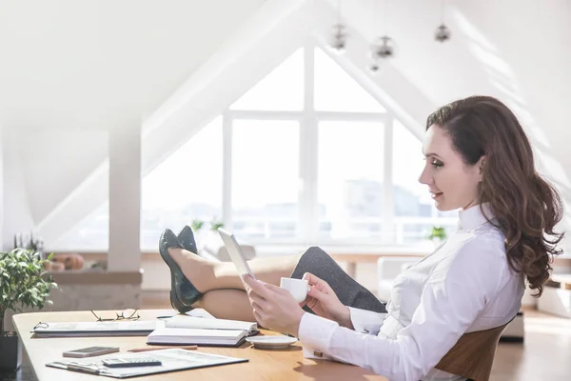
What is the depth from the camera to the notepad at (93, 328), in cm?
199.3
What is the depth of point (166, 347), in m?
1.787
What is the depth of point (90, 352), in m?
1.685
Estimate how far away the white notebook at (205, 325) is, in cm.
202.5
